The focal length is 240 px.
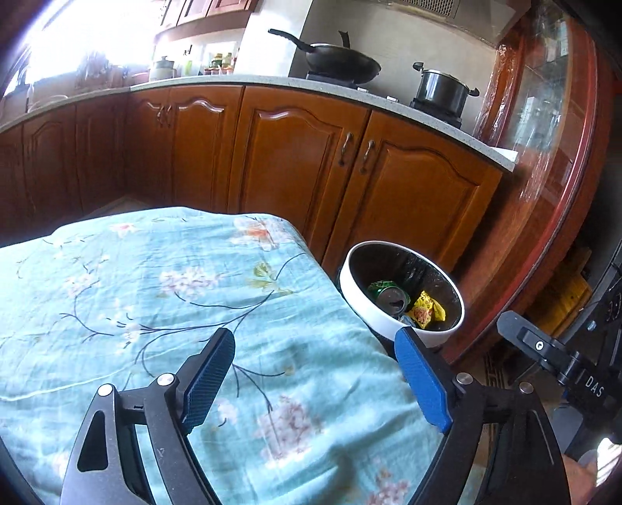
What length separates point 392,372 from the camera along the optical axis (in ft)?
0.758

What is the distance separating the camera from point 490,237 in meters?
0.681

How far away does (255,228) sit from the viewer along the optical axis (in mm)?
398

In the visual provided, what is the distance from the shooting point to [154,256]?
0.949 feet

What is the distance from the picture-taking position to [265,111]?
70.4 centimetres

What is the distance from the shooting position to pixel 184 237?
1.113 ft

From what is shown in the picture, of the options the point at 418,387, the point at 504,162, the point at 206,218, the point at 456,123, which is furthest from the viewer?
the point at 456,123

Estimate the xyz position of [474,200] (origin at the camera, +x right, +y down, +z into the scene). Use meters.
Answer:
(0.498, -0.202, 0.609)

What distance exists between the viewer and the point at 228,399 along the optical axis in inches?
6.95

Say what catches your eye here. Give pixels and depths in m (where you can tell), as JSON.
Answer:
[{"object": "crushed can", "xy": [393, 301], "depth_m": 0.344}, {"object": "steel pot", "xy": [443, 89], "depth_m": 0.614}, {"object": "pale countertop", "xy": [272, 82], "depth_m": 0.637}, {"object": "glass-fronted wooden cabinet", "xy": [544, 136]}, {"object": "teal floral tablecloth", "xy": [156, 291], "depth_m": 0.245}, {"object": "yellow wrapper", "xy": [426, 311], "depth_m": 0.348}]

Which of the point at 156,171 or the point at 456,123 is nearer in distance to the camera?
the point at 456,123

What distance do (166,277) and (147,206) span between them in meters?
1.267

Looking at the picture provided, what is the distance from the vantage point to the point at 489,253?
2.202 ft

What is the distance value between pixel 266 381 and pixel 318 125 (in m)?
0.731

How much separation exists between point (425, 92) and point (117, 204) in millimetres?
1743

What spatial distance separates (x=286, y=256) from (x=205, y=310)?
0.150m

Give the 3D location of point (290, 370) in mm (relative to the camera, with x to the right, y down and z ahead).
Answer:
(-22, 100, 214)
